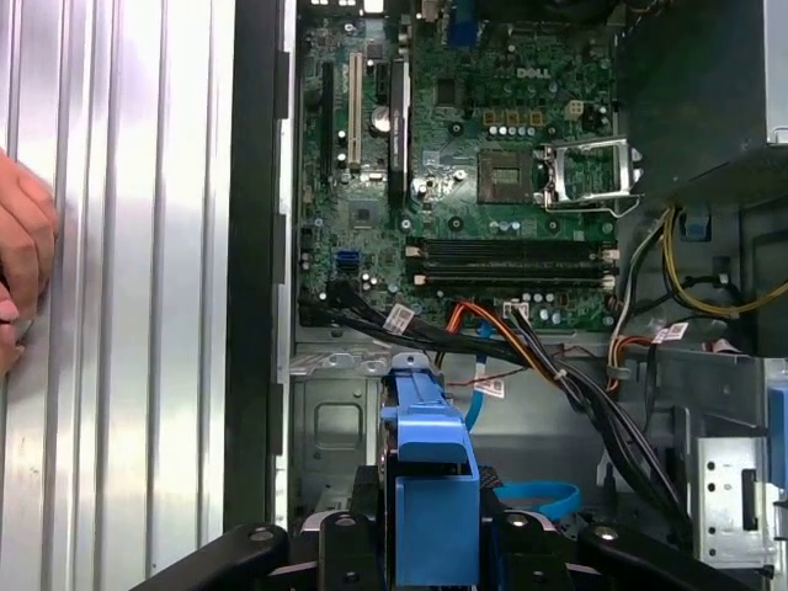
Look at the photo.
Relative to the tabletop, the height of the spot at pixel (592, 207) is 2 cm.
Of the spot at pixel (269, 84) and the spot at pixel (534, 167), the spot at pixel (534, 167) is lower.
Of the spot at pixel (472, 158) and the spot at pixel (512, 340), the spot at pixel (472, 158) is lower.
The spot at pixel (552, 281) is 3 cm above the tabletop.
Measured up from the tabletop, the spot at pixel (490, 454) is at 0 cm.
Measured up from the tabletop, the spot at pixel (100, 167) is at 0 cm.
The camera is 39 cm above the tabletop.
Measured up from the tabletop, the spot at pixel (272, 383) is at 17 cm.
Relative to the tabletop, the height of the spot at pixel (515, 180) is 2 cm.
